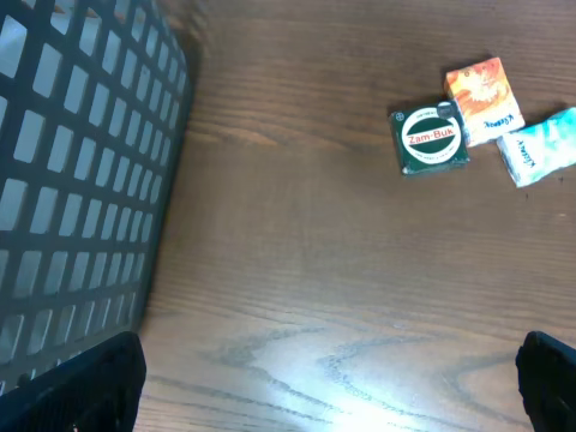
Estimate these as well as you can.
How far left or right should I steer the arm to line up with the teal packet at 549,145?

20.3 cm right

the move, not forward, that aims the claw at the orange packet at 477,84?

14.3 cm right, then 2.2 cm up

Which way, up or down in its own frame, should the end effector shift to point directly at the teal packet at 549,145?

down

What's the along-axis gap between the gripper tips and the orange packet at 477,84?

31.9 cm

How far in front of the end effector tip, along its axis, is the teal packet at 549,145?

27.7 cm

